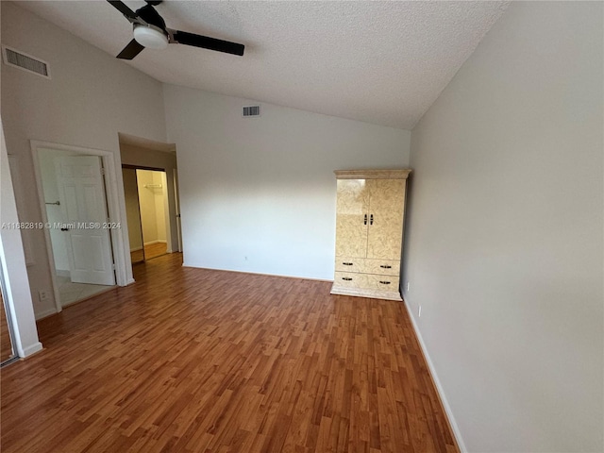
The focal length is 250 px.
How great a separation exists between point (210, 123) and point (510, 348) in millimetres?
4897

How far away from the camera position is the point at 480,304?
1.33m

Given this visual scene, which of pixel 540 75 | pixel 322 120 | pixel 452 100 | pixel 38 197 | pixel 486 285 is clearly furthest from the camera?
pixel 322 120

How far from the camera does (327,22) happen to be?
157 centimetres

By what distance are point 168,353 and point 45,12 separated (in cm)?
385

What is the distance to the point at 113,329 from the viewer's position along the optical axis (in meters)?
2.76

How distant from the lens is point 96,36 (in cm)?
301

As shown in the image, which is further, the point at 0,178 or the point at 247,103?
the point at 247,103

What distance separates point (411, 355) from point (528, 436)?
4.96 feet

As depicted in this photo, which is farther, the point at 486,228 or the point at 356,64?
the point at 356,64

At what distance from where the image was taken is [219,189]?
4648 millimetres

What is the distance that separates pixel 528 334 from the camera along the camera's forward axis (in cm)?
95

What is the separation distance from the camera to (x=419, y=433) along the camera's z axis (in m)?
1.60

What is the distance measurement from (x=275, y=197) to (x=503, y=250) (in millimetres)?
3590

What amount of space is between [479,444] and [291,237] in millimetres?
3443

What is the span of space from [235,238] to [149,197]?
3933 mm

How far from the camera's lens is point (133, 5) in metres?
2.10

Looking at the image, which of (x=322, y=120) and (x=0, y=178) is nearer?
(x=0, y=178)

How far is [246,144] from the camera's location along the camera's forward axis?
4.39 meters

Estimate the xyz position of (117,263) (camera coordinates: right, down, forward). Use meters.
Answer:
(-3.01, 0.61, 4.02)

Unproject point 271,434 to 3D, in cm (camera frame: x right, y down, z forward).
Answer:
(-20, 134, 158)

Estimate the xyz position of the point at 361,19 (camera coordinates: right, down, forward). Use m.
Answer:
(0.36, -1.23, 1.46)

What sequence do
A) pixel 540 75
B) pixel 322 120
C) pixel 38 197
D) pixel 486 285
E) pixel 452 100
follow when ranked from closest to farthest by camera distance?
pixel 540 75, pixel 486 285, pixel 452 100, pixel 38 197, pixel 322 120
